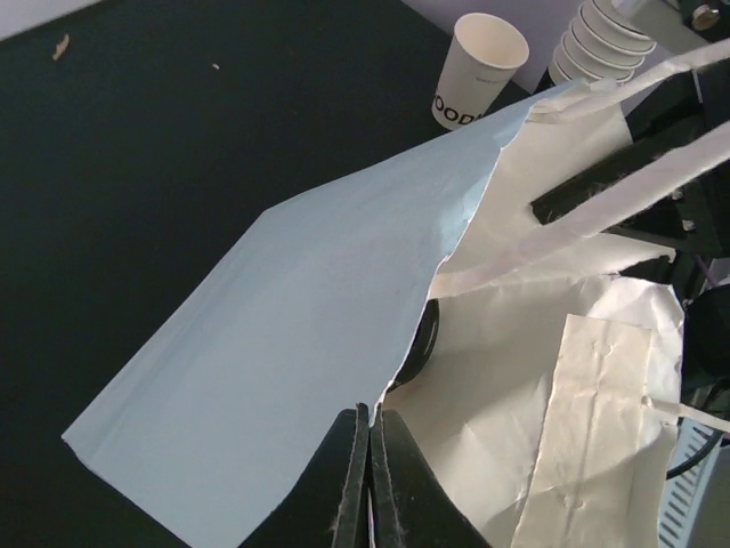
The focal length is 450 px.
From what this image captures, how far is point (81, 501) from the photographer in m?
0.319

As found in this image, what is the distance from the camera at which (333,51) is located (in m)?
0.581

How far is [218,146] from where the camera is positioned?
0.477 m

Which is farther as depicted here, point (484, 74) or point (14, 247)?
point (484, 74)

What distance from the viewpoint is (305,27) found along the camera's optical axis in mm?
590

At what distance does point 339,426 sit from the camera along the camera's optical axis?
8.1cm

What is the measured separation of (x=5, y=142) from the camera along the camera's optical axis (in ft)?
1.394

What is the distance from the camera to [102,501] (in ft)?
1.056

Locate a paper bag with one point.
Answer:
[285, 331]

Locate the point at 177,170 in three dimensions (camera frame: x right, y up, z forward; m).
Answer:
(-0.193, 0.109, 0.454)

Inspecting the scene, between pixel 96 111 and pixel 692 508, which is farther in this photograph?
pixel 96 111

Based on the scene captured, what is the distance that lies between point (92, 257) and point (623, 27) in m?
0.541

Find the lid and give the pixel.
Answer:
(424, 340)

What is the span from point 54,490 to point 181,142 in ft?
1.093

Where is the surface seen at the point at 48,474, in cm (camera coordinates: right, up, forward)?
(-23.2, -14.3, 32.2)

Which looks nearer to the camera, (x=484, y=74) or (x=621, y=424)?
(x=621, y=424)

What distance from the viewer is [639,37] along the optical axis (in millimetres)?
431

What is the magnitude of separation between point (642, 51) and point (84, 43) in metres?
0.599

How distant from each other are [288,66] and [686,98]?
485 mm
